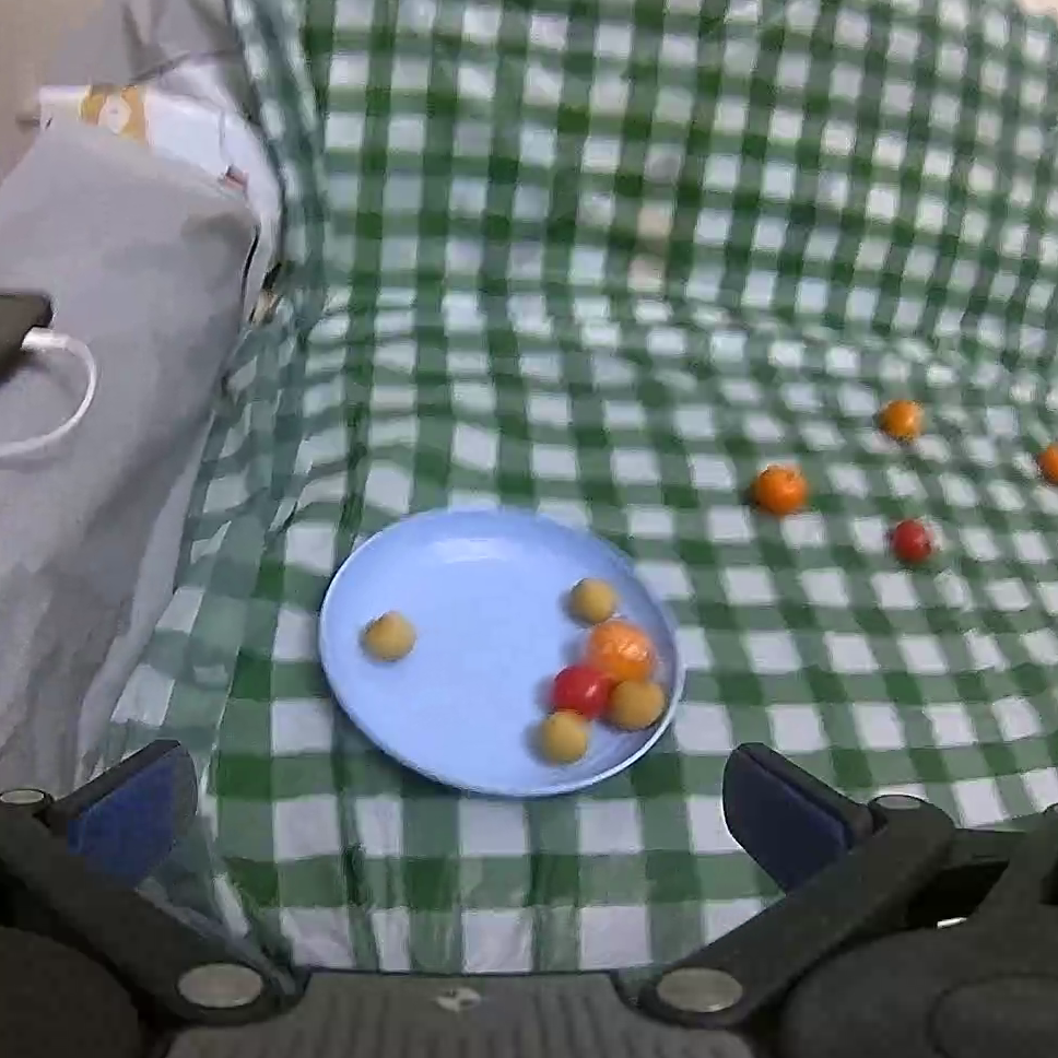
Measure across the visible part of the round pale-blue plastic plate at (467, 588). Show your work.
Physical size ≈ 20.0 cm
Edges: (326, 589), (672, 716)
Size in the image = √((672 − 326)² + (716 − 589)²) = 369 px
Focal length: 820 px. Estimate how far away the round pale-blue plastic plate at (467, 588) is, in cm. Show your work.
Depth = focal length × physical size ÷ size in the image = 820 × 20.0 ÷ 369 = 44.4 cm
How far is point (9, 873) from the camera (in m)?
0.074
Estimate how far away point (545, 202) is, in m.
0.721
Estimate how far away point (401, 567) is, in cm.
48.2
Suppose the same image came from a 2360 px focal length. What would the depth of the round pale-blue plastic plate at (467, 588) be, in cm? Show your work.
Depth = focal length × physical size ÷ size in the image = 2360 × 20.0 ÷ 369 = 127.9 cm
